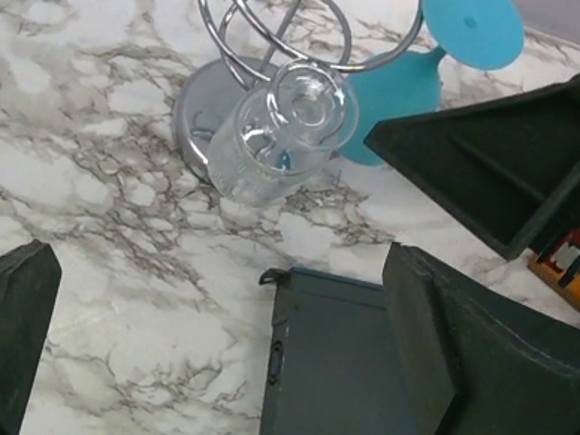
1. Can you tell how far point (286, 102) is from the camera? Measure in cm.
It's 32.6cm away.
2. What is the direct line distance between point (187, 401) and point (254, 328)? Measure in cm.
They're about 8.5cm apart.
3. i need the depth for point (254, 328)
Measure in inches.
Roughly 20.7in from the viewpoint.
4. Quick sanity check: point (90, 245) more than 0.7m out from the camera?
no
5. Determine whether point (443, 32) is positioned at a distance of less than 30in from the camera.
yes
